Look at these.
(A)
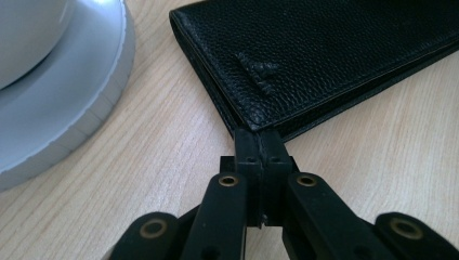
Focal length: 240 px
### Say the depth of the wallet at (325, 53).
around 10.2 cm

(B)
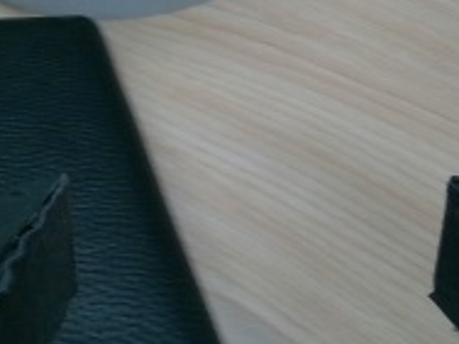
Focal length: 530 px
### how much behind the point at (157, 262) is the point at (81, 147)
around 2.2 cm

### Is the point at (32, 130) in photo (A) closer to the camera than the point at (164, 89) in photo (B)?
yes

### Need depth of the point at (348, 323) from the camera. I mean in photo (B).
around 15.5 cm

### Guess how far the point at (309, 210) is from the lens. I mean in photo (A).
around 5.9 cm

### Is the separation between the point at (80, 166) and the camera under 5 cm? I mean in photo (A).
no

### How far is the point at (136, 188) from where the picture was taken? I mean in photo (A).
around 11.2 cm

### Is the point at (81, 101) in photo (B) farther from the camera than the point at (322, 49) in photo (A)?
yes

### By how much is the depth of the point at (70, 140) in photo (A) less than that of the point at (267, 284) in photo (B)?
5.0 cm

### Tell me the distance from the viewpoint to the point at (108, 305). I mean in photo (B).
around 13.3 cm

